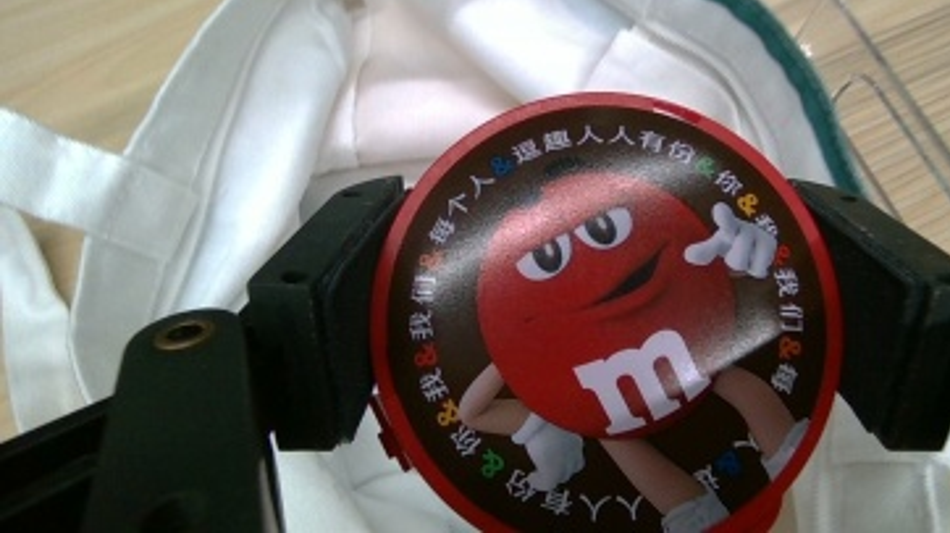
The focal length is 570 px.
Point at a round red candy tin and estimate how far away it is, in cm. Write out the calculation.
Pixel: (607, 326)
Endpoints: (373, 312), (838, 312)
Span in the image = 838 - 373 = 465 px
Real span ≈ 6.7 cm
Depth = focal length * real span / span in the image = 570 * 6.7 / 465 = 8.2 cm
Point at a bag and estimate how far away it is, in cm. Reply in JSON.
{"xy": [431, 14], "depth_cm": 24.2}
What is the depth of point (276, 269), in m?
0.073
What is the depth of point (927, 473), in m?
0.126
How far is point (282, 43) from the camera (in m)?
0.212
